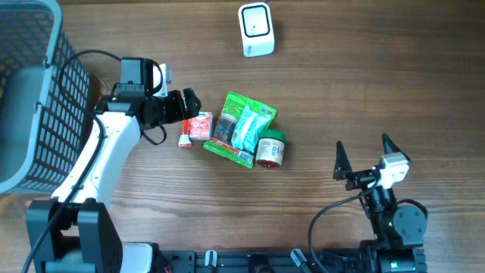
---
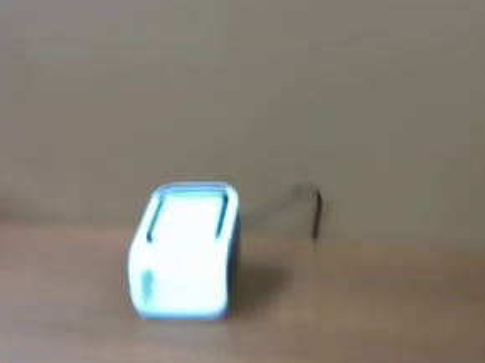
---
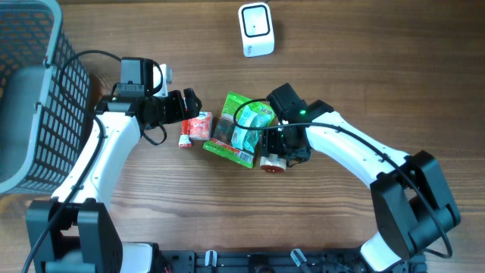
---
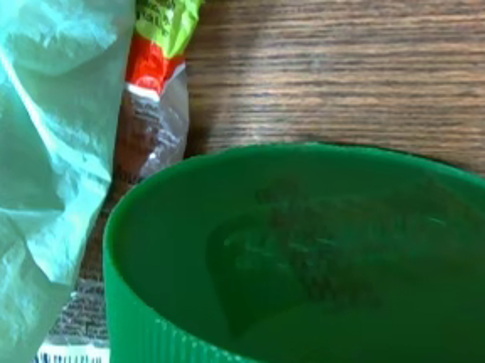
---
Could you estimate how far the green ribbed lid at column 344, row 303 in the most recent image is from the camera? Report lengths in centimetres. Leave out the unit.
6.8
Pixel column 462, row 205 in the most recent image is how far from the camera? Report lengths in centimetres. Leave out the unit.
9.1
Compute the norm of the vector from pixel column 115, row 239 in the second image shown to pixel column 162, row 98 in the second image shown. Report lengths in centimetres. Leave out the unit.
18.4
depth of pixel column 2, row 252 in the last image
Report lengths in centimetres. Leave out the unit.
10.1
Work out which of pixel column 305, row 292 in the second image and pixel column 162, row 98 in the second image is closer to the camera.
pixel column 305, row 292 in the second image
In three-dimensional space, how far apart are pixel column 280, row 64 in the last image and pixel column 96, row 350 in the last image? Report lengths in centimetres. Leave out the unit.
7.6
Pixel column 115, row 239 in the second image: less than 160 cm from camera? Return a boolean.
True
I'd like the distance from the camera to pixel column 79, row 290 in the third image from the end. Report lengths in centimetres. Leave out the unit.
58.2
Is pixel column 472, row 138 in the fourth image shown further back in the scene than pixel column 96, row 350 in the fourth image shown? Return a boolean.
False
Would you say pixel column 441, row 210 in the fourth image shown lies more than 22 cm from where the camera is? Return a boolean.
False
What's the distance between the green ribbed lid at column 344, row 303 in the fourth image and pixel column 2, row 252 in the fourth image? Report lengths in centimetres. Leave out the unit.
6.3
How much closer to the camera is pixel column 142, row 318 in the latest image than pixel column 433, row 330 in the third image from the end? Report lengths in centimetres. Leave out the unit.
38.0
